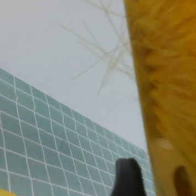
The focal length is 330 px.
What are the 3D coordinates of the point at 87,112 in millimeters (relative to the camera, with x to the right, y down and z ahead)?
(-27, 38, 884)

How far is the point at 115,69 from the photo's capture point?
79.8cm

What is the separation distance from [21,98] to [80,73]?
156 millimetres

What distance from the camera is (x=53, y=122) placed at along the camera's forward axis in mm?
739

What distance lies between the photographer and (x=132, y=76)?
835mm

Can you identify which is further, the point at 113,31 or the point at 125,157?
the point at 125,157

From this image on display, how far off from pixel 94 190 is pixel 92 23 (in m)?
0.35

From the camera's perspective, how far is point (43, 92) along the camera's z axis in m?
0.78

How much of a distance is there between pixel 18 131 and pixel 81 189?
0.18 metres

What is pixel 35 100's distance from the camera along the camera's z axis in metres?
0.73

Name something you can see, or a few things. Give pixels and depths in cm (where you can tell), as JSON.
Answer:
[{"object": "white wall", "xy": [21, 18], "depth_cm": 61.5}, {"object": "brush", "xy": [193, 73]}]

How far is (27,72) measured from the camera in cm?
71.9

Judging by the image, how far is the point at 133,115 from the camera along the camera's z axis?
3.183ft

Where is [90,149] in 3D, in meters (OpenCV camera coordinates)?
(-0.018, 0.126, 0.817)

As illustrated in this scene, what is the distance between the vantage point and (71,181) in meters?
0.66

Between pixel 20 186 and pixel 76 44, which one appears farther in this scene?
pixel 76 44

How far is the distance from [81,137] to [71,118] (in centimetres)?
5.5
